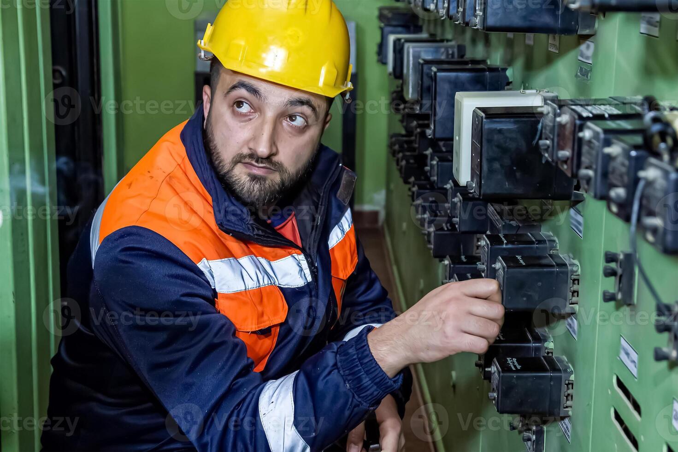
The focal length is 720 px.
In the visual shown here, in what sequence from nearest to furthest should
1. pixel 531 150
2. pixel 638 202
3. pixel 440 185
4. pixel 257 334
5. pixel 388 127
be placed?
1. pixel 638 202
2. pixel 531 150
3. pixel 257 334
4. pixel 440 185
5. pixel 388 127

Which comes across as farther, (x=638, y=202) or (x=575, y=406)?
(x=575, y=406)

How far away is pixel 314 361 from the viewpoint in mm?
1247

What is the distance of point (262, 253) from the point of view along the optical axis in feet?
4.81

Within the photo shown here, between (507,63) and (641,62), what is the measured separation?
2.39ft

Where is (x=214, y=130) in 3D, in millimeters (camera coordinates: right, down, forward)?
(-255, -195, 1473)

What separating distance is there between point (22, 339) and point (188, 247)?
0.74 meters

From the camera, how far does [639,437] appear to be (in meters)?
0.97

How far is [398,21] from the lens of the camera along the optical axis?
10.8ft

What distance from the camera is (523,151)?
3.74ft

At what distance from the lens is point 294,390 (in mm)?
1218

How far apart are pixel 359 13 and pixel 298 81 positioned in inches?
117

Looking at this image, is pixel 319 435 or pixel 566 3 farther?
pixel 319 435

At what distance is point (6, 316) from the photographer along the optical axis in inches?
67.3

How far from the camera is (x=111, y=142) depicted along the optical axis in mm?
3326

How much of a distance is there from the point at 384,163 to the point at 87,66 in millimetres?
2063

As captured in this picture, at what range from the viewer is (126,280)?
1254 millimetres

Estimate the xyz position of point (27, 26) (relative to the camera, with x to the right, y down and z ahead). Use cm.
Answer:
(-77, -49, 177)

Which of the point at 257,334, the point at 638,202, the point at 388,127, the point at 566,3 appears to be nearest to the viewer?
the point at 638,202

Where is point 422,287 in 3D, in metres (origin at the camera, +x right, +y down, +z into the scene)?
(0.33, 0.24, 2.82)

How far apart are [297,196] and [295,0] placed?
0.42 metres

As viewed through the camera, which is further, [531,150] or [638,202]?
[531,150]

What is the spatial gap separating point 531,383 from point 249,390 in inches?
19.2
